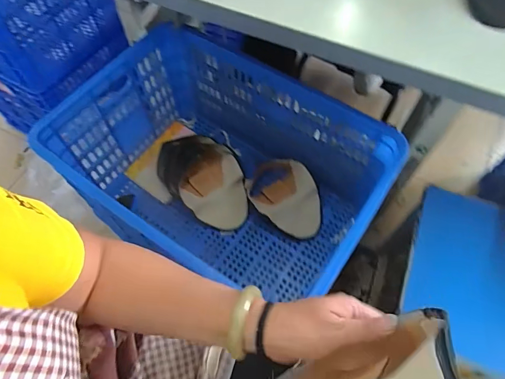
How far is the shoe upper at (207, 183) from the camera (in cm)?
90.2
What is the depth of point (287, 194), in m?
0.855
